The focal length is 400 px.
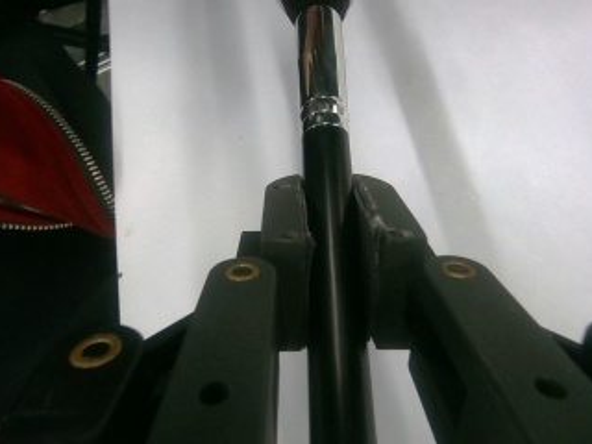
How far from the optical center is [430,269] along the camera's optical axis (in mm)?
72

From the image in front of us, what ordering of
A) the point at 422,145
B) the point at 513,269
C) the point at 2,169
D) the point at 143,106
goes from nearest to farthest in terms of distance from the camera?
the point at 513,269
the point at 422,145
the point at 2,169
the point at 143,106

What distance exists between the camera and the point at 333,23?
0.367ft

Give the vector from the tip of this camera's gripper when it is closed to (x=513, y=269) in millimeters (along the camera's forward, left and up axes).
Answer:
(19, -62, -9)

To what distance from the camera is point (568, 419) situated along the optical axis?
4.4 cm

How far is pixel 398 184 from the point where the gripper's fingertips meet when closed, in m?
0.06

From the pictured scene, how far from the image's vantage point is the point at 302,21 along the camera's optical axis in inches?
4.56

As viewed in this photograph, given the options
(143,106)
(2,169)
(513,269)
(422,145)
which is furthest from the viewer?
(143,106)

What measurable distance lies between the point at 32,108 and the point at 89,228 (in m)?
0.07

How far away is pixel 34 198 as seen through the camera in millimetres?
185

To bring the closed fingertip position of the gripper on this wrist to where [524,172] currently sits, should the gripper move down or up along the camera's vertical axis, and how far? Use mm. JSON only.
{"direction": "up", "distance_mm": 24}

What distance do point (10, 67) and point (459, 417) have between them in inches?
10.22

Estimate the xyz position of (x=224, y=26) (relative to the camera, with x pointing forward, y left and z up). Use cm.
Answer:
(21.3, 3.8, 10.4)

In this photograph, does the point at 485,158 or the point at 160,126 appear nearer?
the point at 485,158

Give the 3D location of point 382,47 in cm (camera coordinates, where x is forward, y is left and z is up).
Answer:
(17.7, -3.8, 7.7)

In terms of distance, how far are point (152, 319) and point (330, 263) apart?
0.11 meters

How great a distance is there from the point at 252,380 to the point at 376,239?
0.04 m

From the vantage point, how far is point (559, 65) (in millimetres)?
150

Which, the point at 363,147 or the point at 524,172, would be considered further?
the point at 363,147

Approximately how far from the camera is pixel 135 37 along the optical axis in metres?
0.23

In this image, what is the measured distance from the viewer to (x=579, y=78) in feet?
0.48

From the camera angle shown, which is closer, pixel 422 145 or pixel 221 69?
pixel 422 145

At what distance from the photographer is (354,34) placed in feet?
0.60

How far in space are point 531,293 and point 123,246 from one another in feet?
0.54

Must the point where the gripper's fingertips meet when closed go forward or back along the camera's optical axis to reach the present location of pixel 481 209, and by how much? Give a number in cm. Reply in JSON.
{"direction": "forward", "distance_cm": 2.9}

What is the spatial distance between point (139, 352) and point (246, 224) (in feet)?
0.37

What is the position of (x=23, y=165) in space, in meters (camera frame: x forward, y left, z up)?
(0.187, 0.127, 0.026)
